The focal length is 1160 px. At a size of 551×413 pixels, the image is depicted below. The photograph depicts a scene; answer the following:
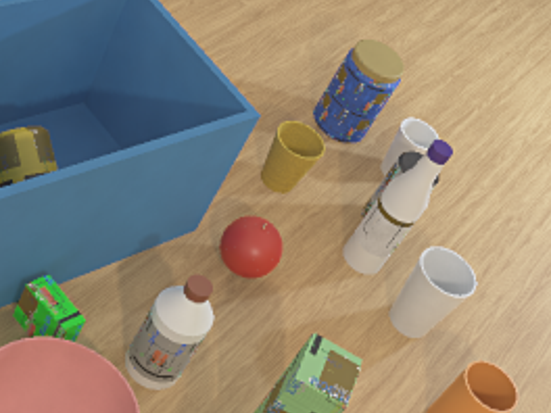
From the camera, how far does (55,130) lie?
1556 millimetres

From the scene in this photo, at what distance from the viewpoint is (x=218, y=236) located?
5.099 feet

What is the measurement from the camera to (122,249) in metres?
1.43

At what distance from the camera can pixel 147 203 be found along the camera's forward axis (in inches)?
54.25

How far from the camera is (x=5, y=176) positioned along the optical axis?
135.0cm

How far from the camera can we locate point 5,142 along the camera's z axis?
4.423 ft

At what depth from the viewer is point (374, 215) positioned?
1570mm

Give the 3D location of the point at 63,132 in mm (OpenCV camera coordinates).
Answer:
(-284, -99, 1560)

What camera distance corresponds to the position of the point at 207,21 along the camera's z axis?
1.87 m

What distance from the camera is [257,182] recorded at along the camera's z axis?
5.446 feet

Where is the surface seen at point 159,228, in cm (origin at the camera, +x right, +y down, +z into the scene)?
(-14.6, 2.8, 145.9)

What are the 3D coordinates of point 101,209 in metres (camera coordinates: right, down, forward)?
(-0.196, 0.004, 1.310)
